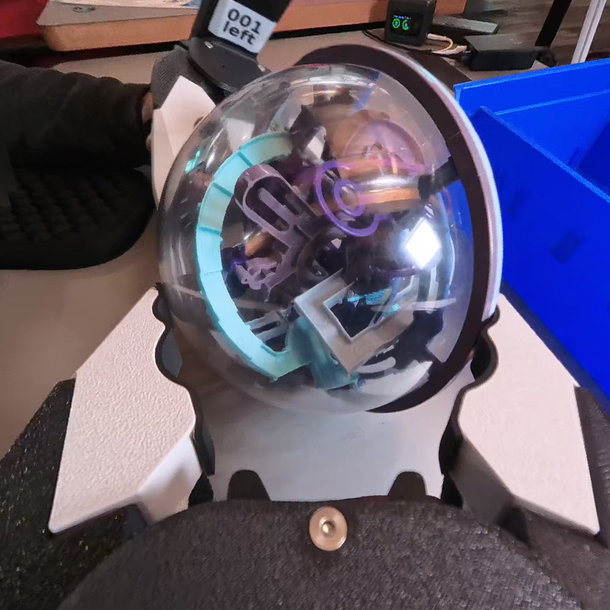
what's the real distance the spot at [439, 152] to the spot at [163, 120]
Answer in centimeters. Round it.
roughly 15 cm

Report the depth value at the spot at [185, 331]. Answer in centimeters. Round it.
roughly 13 cm

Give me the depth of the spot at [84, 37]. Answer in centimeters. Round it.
roughly 52 cm

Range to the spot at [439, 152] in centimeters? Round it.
roughly 10 cm

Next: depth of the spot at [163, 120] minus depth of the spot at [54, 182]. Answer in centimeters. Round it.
roughly -14 cm

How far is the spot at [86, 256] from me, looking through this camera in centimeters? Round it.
roughly 28 cm

